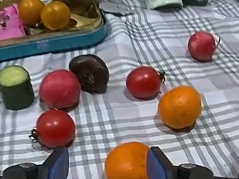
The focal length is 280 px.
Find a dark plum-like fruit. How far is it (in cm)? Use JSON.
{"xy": [90, 73], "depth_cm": 28.6}
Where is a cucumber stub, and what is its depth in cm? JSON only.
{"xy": [15, 87], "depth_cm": 26.2}
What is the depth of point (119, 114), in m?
0.27
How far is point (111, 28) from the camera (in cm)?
38.6
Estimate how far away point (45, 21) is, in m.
0.34
